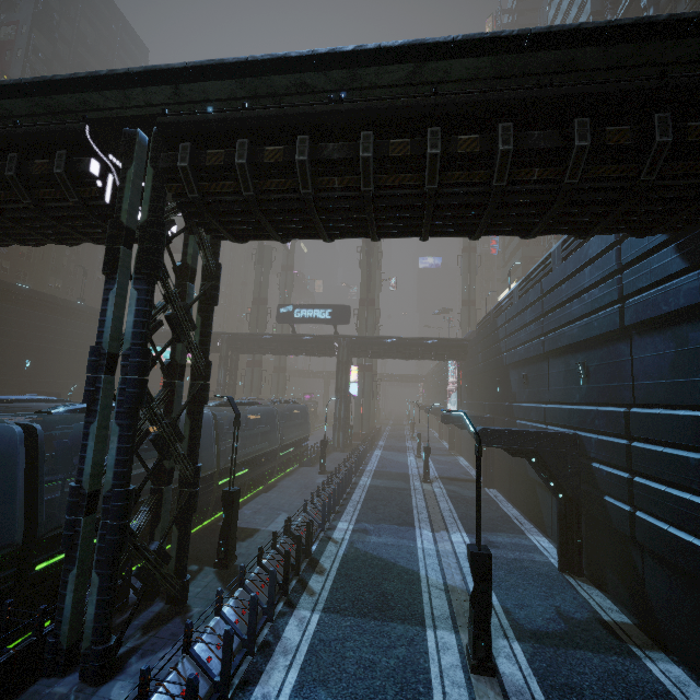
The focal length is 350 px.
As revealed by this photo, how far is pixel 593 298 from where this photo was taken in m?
12.2

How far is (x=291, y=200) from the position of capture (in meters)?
8.02

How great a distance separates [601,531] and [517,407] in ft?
28.3

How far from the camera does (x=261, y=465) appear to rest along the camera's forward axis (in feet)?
69.7

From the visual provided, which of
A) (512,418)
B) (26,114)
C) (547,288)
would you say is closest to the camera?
(26,114)

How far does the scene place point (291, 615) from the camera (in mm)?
9344

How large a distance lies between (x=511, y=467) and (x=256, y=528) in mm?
15148

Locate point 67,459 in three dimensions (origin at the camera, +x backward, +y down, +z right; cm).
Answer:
(-942, 296, -761)

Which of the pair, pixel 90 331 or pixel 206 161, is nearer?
pixel 206 161

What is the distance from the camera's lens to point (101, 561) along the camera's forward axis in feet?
23.5

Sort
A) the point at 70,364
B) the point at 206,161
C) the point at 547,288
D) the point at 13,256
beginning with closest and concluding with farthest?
the point at 206,161, the point at 547,288, the point at 70,364, the point at 13,256

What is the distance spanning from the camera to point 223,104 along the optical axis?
25.4ft

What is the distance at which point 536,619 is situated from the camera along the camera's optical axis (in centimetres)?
970

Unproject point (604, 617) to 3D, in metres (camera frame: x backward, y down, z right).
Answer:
(-9.96, 7.61, 7.24)

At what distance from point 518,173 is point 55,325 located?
40989 mm

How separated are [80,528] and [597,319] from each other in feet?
51.0

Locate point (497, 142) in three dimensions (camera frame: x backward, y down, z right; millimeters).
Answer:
(-6793, -4023, 2855)

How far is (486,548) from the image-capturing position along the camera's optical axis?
322 inches

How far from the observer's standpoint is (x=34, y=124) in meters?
8.30

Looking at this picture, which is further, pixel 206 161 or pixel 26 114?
pixel 26 114

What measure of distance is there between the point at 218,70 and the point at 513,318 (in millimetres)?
19707

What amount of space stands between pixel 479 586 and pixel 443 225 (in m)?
8.46
